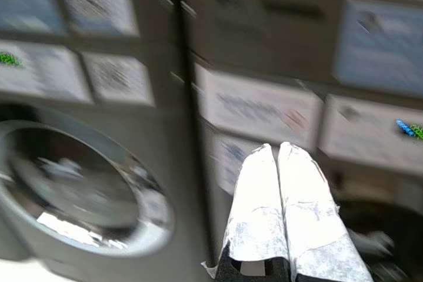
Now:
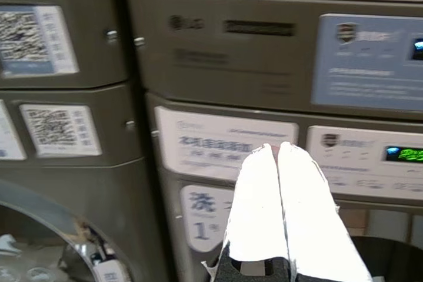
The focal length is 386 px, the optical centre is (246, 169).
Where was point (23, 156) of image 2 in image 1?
[87, 98]
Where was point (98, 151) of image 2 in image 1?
[148, 100]
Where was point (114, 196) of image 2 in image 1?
[159, 138]
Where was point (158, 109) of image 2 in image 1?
[200, 68]
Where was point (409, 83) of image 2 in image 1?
[422, 69]
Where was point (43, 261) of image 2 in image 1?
[98, 185]
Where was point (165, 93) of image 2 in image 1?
[206, 57]
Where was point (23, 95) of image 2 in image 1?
[88, 46]
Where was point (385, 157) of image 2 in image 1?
[396, 132]
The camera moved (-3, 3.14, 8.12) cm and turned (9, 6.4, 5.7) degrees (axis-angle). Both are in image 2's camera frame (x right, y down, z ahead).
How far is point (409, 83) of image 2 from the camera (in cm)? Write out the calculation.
Same point in image 1: (422, 69)
Lens distortion: small
With the camera's turn undone = (422, 69) rotated by (-9, -6.4, -5.7) degrees = (361, 121)
Shift in x = 361 - 409 = -48 px
Pixels from centre = 361 - 246 = 115 px
Depth = (focal length × move right - pixels from centre × move ahead) / shift = (386 × (-3) - 115 × 8.12) / (-48) = (-1158 - 933.8) / (-48) = -2091.8 / (-48) = 43.6 cm
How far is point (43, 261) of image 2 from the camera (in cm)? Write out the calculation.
Same point in image 1: (98, 185)
Lens distortion: small
With the camera's turn undone = (98, 185) rotated by (-9, -6.4, -5.7) degrees = (48, 267)
Shift in y = 267 - 261 = 6 px, too small to triangulate
Depth by eye ≈ 78.3 cm
